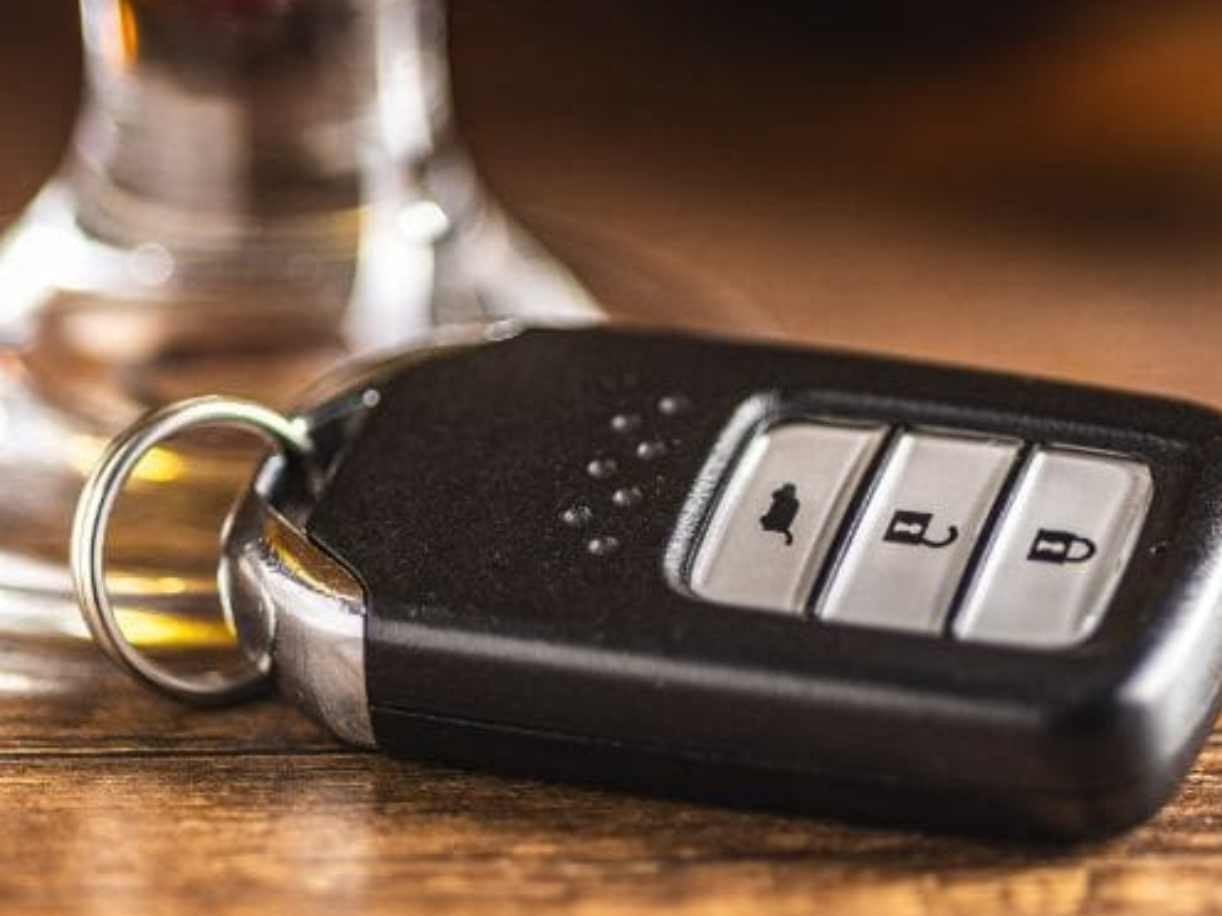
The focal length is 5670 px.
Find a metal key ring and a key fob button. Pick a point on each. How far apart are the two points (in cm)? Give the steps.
Metal key ring: at (104, 517), depth ≈ 37.2 cm
Key fob button: at (1055, 549), depth ≈ 35.3 cm
Gap across the image ≈ 6.2 cm
Depth gap = 37.2 - 35.3 = 1.9 cm
Straight-line distance = √(gap across the image² + depth gap²) = √(6.2² + 1.9²) = 6.5 cm
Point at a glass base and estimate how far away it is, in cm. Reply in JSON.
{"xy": [16, 440], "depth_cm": 40.5}
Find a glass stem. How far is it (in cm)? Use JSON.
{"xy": [228, 166], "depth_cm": 41.7}
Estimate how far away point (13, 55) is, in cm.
50.0
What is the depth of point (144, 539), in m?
0.379
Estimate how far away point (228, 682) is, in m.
0.370
